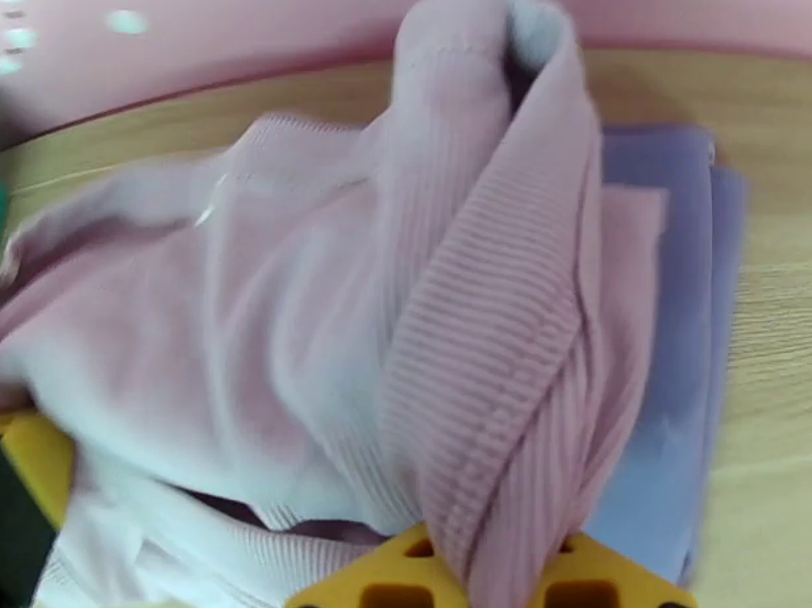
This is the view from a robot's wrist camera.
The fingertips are 13.1 centimetres off the tabletop.
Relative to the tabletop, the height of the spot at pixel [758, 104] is 0.0 centimetres.
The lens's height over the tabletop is 22.9 centimetres.
